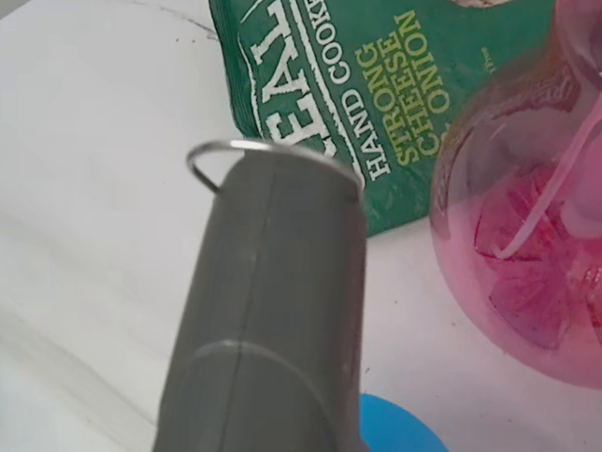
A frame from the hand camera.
> Give the 3D distance separating point [519, 47] and point [566, 28].
approximately 5.9 in
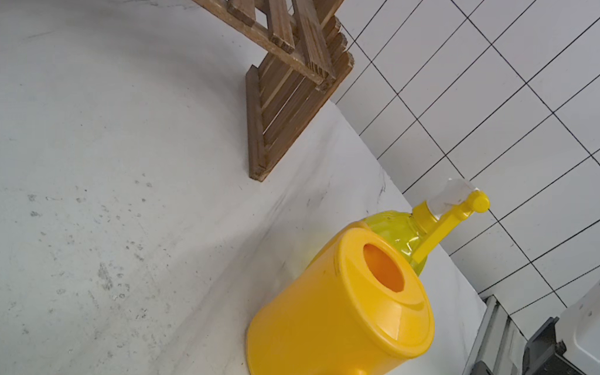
> Give the 3D distance separating point [555, 34] and point [357, 340].
approximately 22.7 in
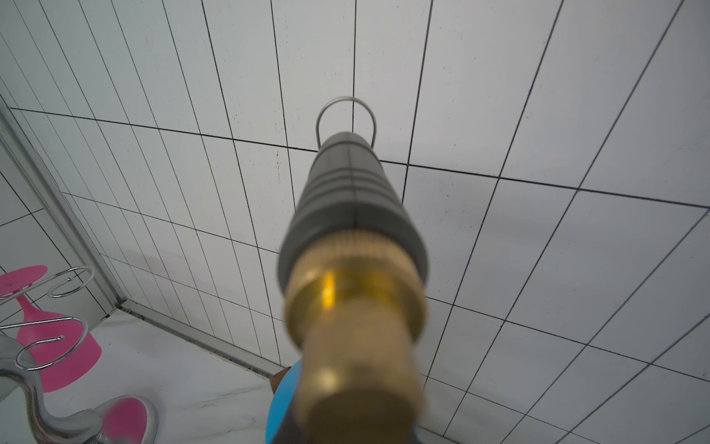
> Give the 3D distance separating point [584, 331] and point [218, 62].
approximately 18.5 in
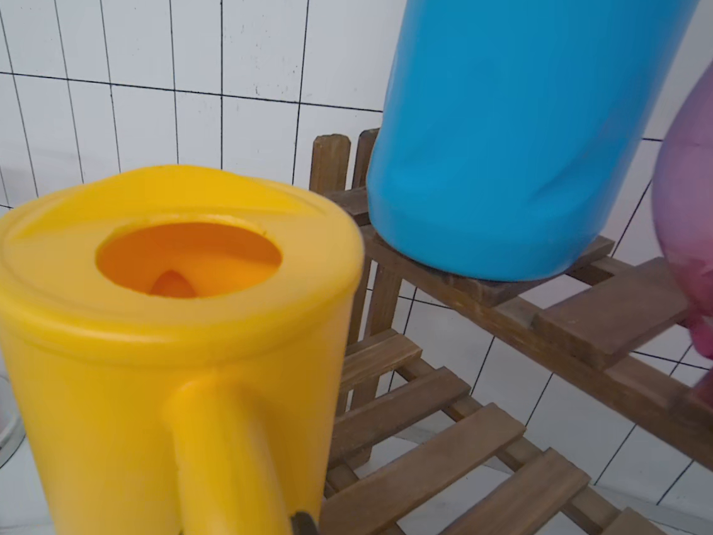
> Give the 3D distance separating point [33, 303] and point [560, 165].
approximately 6.4 in
